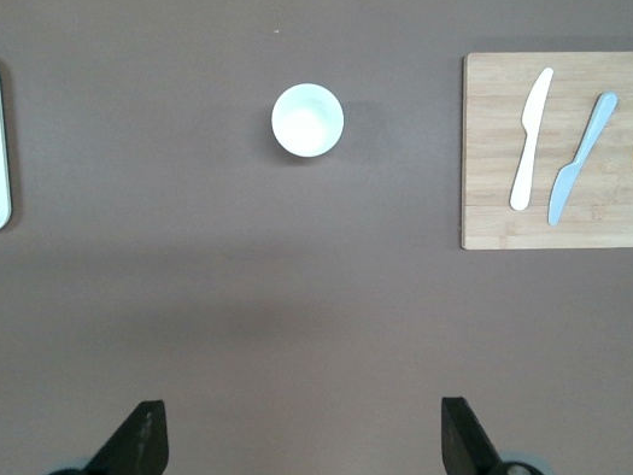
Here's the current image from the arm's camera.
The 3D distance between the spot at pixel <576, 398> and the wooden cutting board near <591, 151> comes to 12.8 inches.
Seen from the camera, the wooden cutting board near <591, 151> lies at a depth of 21.8 inches.
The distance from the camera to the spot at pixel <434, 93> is 22.4 inches.
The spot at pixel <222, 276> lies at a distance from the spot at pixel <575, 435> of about 20.3 inches.
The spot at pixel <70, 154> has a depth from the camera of 23.2 inches.
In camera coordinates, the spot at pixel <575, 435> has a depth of 24.0 inches.
